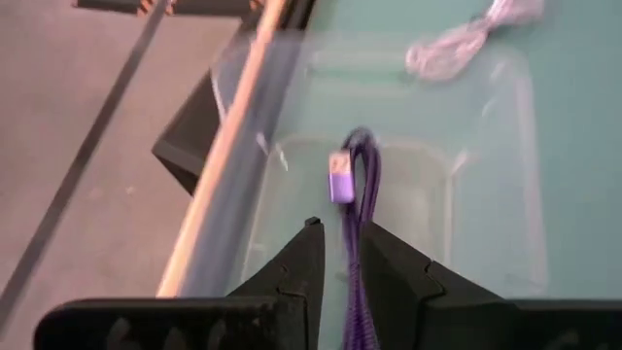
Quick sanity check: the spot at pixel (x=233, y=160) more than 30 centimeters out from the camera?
no
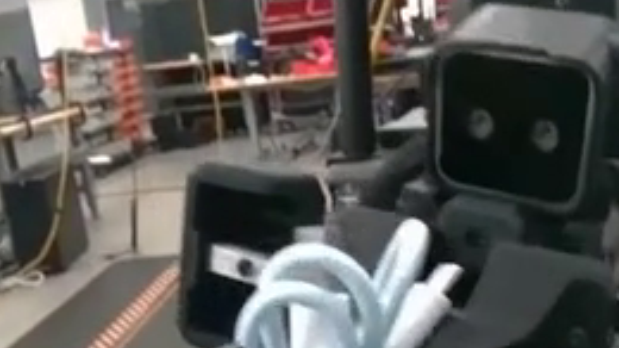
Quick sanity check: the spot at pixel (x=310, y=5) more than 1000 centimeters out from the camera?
no
